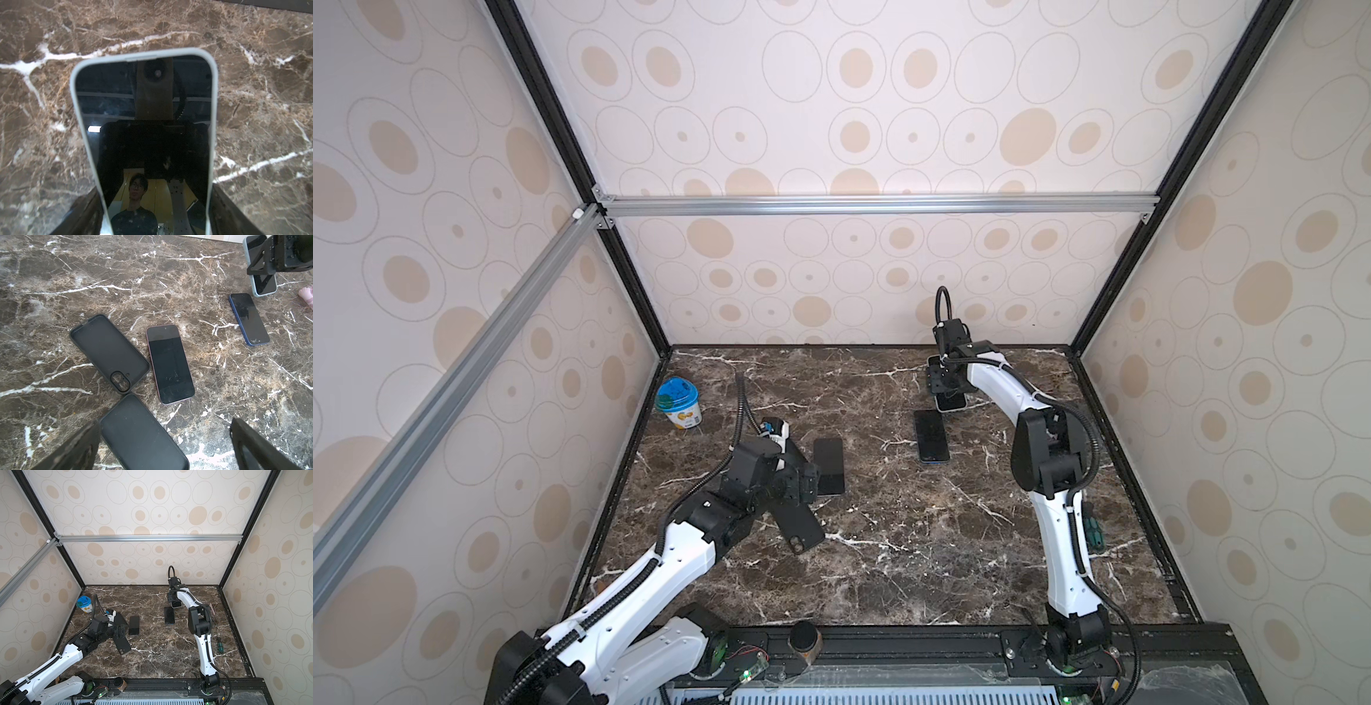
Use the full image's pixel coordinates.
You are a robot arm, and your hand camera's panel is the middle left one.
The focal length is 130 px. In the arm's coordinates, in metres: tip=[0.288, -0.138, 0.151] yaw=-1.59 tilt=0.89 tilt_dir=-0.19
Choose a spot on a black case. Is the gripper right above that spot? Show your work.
Black case: pixel (142, 438)
Going straight down, the gripper lands at: (146, 420)
Error right in the picture ~ -0.006 m
Error up in the picture ~ -0.025 m
Picture right, in the arm's axes = (cos(yaw), sin(yaw)) = (cos(-1.59), sin(-1.59)) = (-0.019, -1.000)
Picture up, in the arm's axes = (-sin(yaw), cos(yaw)) = (1.000, -0.019)
Move = error right * picture right + error up * picture up = -0.006 * (-0.019, -1.000) + (-0.025) * (1.000, -0.019) = (-0.025, 0.006) m
New position = tip + move = (0.288, -0.138) + (-0.025, 0.006) = (0.263, -0.132) m
Distance to move = sqrt((-0.025)**2 + 0.006**2) = 0.026 m
Lined up (within 0.02 m)? 0.026 >= 0.02, so no
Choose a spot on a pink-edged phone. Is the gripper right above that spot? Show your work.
Pink-edged phone: pixel (169, 365)
Going straight down, the gripper lands at: (146, 420)
Error right in the picture ~ 0.040 m
Error up in the picture ~ 0.090 m
Picture right, in the arm's axes = (cos(yaw), sin(yaw)) = (cos(-1.59), sin(-1.59)) = (-0.019, -1.000)
Picture up, in the arm's axes = (-sin(yaw), cos(yaw)) = (1.000, -0.019)
Move = error right * picture right + error up * picture up = 0.040 * (-0.019, -1.000) + 0.090 * (1.000, -0.019) = (0.089, -0.042) m
New position = tip + move = (0.288, -0.138) + (0.089, -0.042) = (0.377, -0.180) m
Distance to move = sqrt(0.089**2 + (-0.042)**2) = 0.098 m
Lined up (within 0.02 m)? 0.098 >= 0.02, so no
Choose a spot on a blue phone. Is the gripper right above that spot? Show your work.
Blue phone: pixel (248, 319)
Going straight down, the gripper lands at: (146, 420)
Error right in the picture ~ 0.257 m
Error up in the picture ~ 0.220 m
Picture right, in the arm's axes = (cos(yaw), sin(yaw)) = (cos(-1.59), sin(-1.59)) = (-0.019, -1.000)
Picture up, in the arm's axes = (-sin(yaw), cos(yaw)) = (1.000, -0.019)
Move = error right * picture right + error up * picture up = 0.257 * (-0.019, -1.000) + 0.220 * (1.000, -0.019) = (0.215, -0.261) m
New position = tip + move = (0.288, -0.138) + (0.215, -0.261) = (0.503, -0.399) m
Distance to move = sqrt(0.215**2 + (-0.261)**2) = 0.338 m
Lined up (within 0.02 m)? 0.338 >= 0.02, so no
